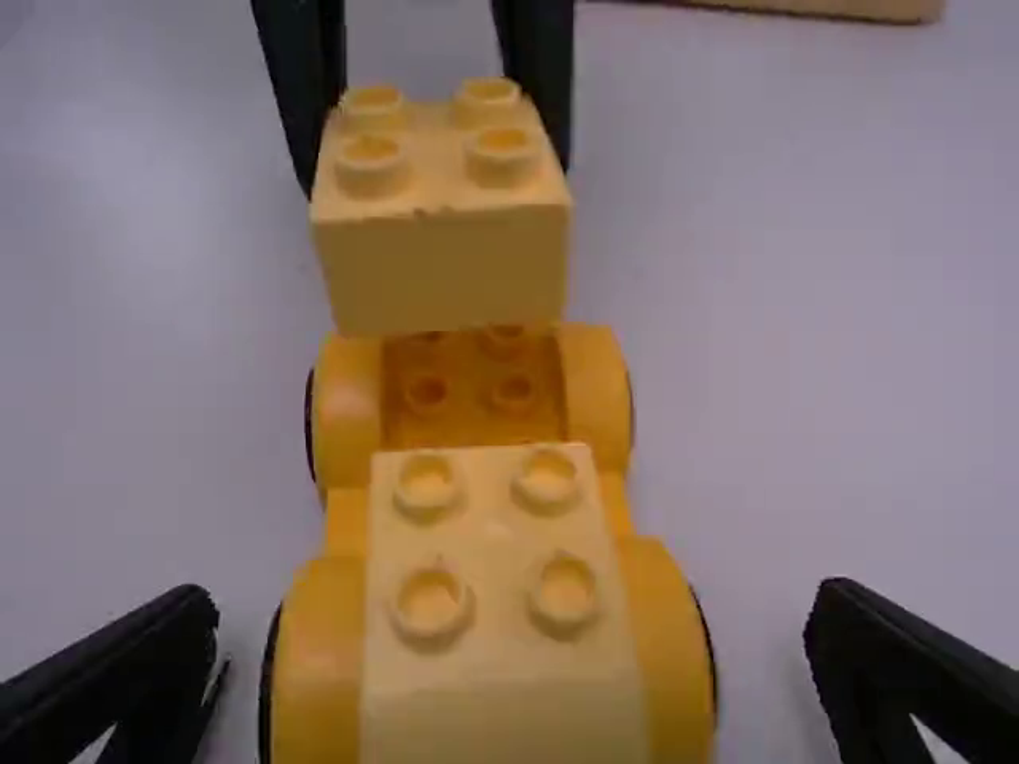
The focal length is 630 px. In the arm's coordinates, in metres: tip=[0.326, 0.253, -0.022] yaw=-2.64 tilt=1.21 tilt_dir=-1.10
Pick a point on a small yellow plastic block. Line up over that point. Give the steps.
Small yellow plastic block: at (440, 199)
Where the gripper would land: (516, 618)
Gap right in the image ≈ -0.012 m
Gap up in the image ≈ 0.028 m
Image right, in the arm's axes = (cos(yaw), sin(yaw)) = (cos(-2.64), sin(-2.64)) = (-0.877, -0.481)
Image up, in the arm's axes = (-sin(yaw), cos(yaw)) = (0.481, -0.877)
Move = gap right × image right + gap up × image up = -0.012 × (-0.877, -0.481) + 0.028 × (0.481, -0.877) = (0.024, -0.019) m
Goal = tip + move = (0.326, 0.253) + (0.024, -0.019) = (0.350, 0.234) m
Length of the move = √(0.024² + (-0.019)²) = 0.031 m
Lined up already (within 0.02 m)? 0.031 ≥ 0.02, so no
